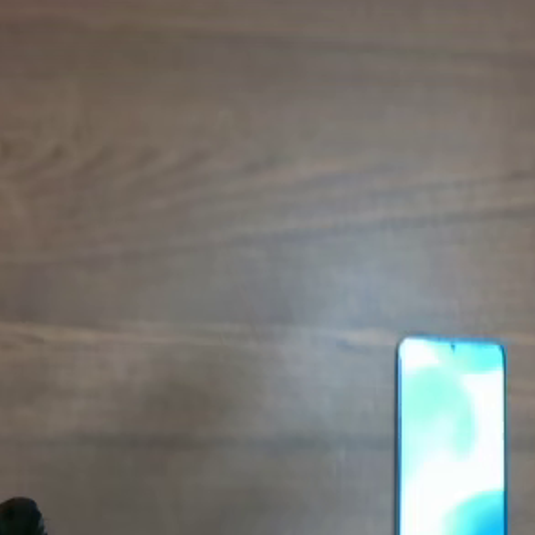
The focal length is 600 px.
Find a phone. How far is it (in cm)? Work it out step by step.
Pixel: (451, 461)
Edges: (397, 457), (506, 457)
Apparent span = 506 - 397 = 109 px
True span ≈ 7.5 cm
Distance from the camera = focal length × true span / apparent span = 600 × 7.5 / 109 = 41.3 cm
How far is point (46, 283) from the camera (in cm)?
38.8
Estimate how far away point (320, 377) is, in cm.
40.3
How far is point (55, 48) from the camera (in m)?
0.404
